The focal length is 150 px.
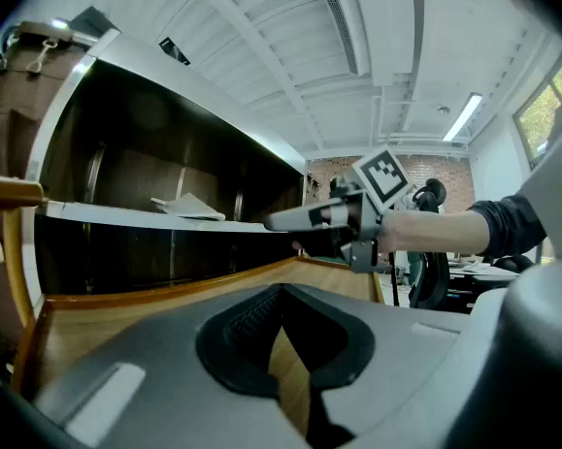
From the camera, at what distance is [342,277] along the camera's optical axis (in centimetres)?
39.9

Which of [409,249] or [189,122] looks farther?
[189,122]

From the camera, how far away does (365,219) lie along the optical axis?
0.149 meters

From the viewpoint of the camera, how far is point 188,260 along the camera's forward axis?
0.663 metres

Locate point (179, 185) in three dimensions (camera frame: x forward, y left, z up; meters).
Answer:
(0.584, 0.472, 0.174)

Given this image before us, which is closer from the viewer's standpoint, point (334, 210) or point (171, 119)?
point (334, 210)

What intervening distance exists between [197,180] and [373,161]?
0.744 meters

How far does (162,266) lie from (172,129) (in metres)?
0.574

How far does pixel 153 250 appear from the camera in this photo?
0.523 m

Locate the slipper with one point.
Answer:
(186, 206)

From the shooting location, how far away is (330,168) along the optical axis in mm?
3611

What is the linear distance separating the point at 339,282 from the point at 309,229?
27.5cm

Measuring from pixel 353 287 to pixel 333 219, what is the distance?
26.2cm

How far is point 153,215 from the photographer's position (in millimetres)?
222

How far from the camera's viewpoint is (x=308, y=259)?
1.757 ft

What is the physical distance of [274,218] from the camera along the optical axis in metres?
0.178

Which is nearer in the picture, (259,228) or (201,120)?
(201,120)

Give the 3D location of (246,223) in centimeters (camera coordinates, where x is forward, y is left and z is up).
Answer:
(40.8, 9.9, 0.2)
